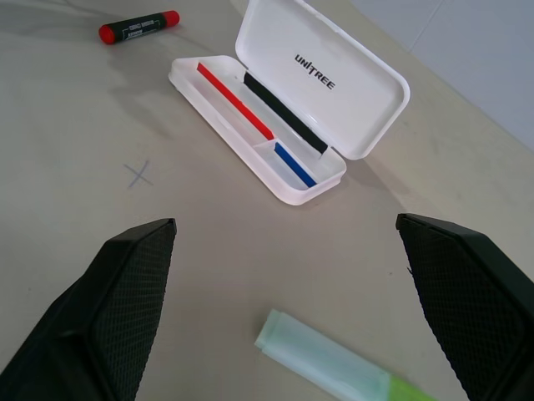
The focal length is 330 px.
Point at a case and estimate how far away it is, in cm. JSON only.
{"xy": [338, 88], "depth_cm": 31.4}
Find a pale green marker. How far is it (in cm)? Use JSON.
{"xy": [286, 340], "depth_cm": 21.1}
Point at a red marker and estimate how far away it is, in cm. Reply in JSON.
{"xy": [132, 28], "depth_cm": 35.6}
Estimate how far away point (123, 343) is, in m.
0.066
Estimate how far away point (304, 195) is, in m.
0.279
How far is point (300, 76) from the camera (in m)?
0.339
